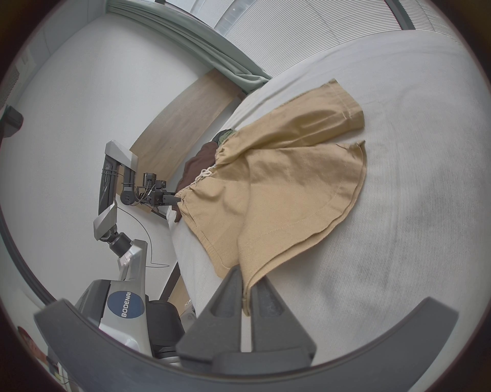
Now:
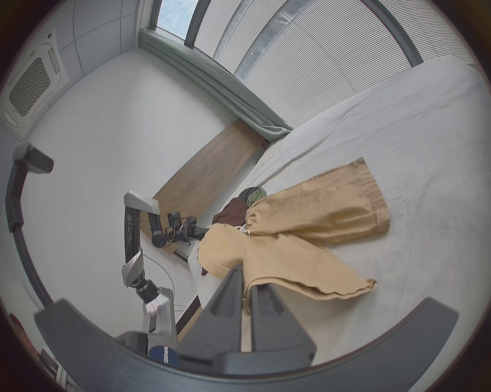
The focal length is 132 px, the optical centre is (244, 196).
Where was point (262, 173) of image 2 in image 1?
[237, 119]
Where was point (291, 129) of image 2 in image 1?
[270, 77]
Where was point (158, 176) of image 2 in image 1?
[128, 134]
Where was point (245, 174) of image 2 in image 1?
[220, 124]
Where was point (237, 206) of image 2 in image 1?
[209, 149]
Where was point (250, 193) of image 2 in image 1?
[221, 135]
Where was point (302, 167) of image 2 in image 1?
[275, 101]
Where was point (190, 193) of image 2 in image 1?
[162, 147]
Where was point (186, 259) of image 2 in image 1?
[164, 216]
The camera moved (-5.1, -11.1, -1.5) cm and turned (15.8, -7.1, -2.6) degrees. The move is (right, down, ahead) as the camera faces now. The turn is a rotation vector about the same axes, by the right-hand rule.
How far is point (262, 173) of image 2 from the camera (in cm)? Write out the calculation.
In image 1: (237, 119)
Lens distortion: too large to triangulate
Depth by eye ~ 90.0 cm
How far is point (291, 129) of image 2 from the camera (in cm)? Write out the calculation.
In image 1: (270, 77)
Lens distortion: too large to triangulate
Depth by eye ~ 117.7 cm
